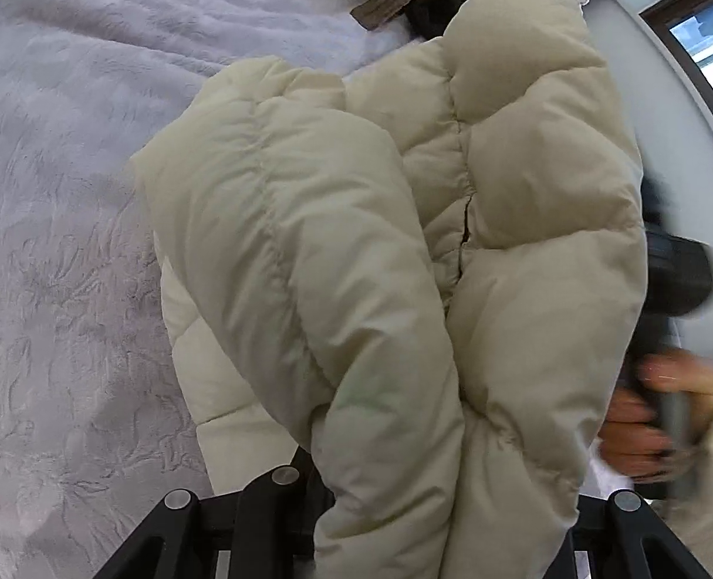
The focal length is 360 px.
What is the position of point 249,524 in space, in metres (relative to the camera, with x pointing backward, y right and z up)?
(-0.065, -0.025, -0.051)

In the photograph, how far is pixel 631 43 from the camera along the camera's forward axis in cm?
86.7

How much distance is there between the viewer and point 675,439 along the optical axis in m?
0.132

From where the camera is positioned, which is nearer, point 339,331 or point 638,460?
point 339,331

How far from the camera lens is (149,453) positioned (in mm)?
166

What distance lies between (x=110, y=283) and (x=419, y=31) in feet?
1.642

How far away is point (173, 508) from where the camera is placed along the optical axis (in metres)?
0.067

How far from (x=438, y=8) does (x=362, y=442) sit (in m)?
0.548

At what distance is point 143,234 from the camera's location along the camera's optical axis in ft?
0.628

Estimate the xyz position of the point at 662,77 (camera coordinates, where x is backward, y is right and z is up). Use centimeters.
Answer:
(-80.4, 109.8, 84.2)

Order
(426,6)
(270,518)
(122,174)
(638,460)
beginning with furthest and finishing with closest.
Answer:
(426,6) → (122,174) → (638,460) → (270,518)

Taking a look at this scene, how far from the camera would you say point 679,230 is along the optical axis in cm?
86.7

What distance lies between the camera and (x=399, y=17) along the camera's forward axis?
1.384 ft

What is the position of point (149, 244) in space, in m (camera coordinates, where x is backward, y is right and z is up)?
(-0.192, -0.126, 0.029)

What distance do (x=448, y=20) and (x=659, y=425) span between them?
21.09 inches

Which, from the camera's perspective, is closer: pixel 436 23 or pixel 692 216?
pixel 436 23

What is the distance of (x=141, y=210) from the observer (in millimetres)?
194

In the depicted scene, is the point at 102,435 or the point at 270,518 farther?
the point at 102,435

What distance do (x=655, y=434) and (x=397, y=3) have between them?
0.544 meters

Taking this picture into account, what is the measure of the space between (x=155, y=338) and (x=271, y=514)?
0.151 m

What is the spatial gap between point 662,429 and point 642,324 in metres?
0.068

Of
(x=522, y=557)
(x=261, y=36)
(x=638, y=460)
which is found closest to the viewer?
(x=522, y=557)

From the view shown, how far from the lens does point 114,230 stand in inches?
7.26
